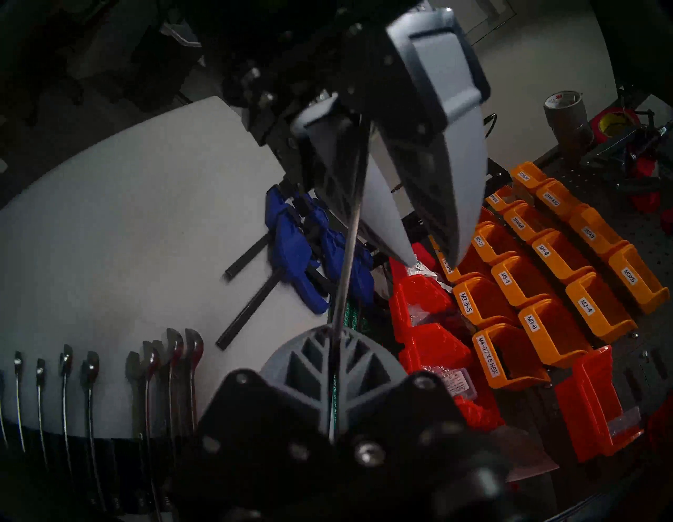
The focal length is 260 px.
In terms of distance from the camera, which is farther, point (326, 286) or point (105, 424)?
point (326, 286)

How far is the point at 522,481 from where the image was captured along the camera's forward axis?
0.643 ft

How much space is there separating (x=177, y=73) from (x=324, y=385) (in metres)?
2.217

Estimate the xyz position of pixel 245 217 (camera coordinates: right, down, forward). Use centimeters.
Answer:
(-13.8, -6.6, 40.3)

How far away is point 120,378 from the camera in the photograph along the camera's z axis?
173mm

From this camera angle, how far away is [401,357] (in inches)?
13.45

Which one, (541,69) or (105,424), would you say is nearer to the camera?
(105,424)

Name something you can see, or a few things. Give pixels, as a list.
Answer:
- held wrench (348,254)

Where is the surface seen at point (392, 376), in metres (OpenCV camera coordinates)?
(0.019, 0.038, 0.080)

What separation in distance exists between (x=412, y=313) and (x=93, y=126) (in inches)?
74.39

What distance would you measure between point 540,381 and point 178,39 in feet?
7.194

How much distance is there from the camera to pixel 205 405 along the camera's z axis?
213mm

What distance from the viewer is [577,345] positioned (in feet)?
0.994

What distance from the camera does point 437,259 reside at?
538 mm

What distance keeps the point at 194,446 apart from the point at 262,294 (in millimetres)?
278

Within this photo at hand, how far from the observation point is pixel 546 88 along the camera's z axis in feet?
4.070

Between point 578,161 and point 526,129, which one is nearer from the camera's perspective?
point 578,161

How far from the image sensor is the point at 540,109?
4.217 ft
